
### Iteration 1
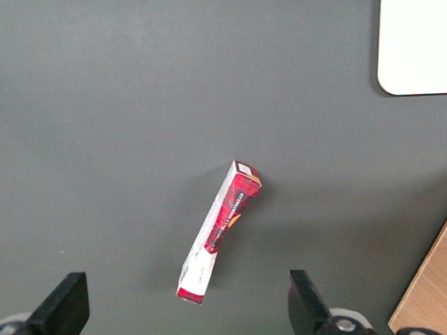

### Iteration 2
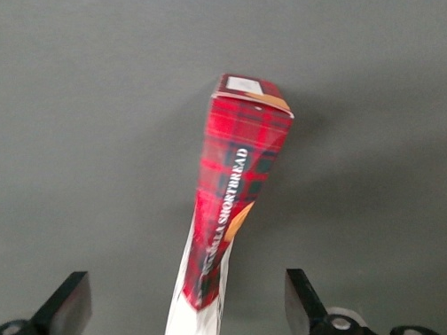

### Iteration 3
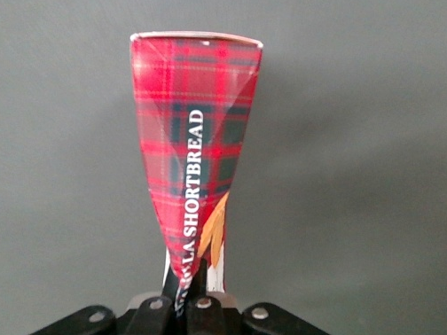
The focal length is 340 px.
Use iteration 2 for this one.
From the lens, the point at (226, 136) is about 16.2 centimeters away.

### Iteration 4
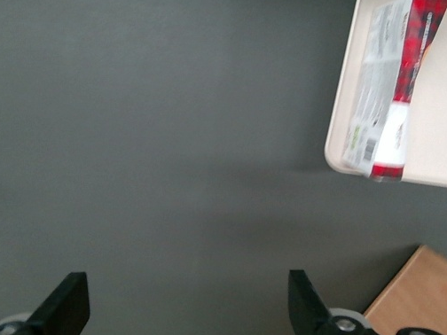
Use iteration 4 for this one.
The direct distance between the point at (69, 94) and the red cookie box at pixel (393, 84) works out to 42.3 centimeters.
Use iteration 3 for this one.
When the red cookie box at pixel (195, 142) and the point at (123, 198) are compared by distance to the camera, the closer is the red cookie box at pixel (195, 142).
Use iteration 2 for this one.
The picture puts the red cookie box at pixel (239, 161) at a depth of 16.3 centimeters.
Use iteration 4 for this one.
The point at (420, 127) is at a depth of 50.9 centimeters.
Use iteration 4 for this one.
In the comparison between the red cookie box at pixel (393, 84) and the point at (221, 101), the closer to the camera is the red cookie box at pixel (393, 84).
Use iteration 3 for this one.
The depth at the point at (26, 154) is 28.6 centimeters.
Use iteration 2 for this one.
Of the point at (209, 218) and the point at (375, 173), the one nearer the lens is the point at (209, 218).
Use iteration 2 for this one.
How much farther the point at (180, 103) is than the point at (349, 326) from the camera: 16.3 centimeters.
